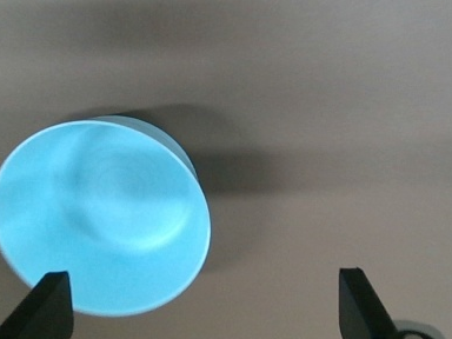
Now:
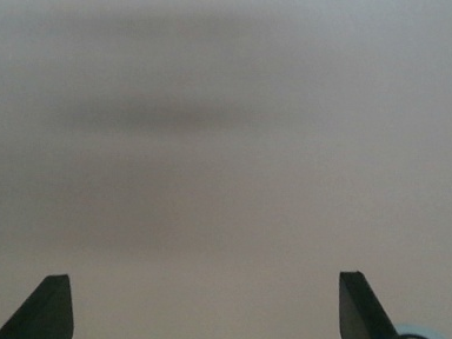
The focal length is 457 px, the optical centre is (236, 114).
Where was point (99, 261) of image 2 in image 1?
out of view
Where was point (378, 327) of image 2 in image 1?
on the gripper
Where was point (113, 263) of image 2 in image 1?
out of view
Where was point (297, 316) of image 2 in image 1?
out of view
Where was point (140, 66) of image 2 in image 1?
out of view
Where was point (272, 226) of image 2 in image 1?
[194, 333]
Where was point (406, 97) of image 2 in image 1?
[436, 78]
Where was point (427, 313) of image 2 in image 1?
out of view
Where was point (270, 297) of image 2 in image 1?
out of view
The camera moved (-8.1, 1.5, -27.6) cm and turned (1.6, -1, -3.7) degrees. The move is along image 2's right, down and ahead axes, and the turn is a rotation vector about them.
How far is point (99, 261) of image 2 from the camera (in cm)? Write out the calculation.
In image 1: out of view, so can't triangulate
Depth by eye ≈ 61.7 cm
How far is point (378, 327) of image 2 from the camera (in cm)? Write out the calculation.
In image 1: it moves with the camera, so can't triangulate
Depth by eye ≈ 11.4 cm
